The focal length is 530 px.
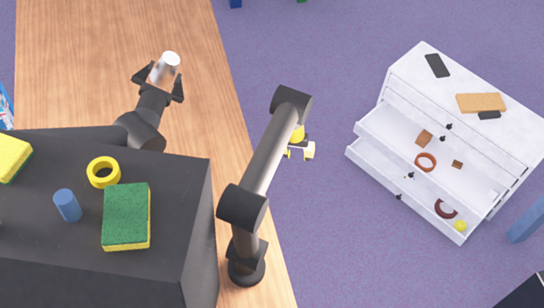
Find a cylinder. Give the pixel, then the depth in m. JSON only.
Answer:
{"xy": [67, 205], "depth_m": 0.737}

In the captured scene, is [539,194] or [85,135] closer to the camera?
[85,135]

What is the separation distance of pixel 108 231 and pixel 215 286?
0.54m

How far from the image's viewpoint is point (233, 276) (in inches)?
52.26

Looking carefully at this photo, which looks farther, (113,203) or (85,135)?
(85,135)

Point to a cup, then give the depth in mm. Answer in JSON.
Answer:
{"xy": [165, 70], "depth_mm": 1370}

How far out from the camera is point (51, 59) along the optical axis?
1753mm

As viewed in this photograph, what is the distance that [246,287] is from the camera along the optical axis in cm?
134.4

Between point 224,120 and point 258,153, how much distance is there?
57.0 centimetres

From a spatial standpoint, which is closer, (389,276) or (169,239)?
(169,239)

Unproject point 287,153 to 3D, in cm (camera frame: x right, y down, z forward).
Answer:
(4.4, -0.3, 145.6)

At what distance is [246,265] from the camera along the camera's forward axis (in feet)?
4.09

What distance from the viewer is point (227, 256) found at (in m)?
1.25

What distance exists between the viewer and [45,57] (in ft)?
5.76

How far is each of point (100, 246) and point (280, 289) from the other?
685 millimetres

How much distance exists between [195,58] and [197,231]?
1068 mm

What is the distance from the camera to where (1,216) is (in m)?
0.78

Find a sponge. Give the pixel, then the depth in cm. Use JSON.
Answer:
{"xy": [126, 217], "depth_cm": 75.8}

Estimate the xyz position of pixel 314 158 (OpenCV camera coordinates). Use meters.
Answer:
(0.219, 0.021, 2.697)

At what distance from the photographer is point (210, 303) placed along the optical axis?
1.18 meters
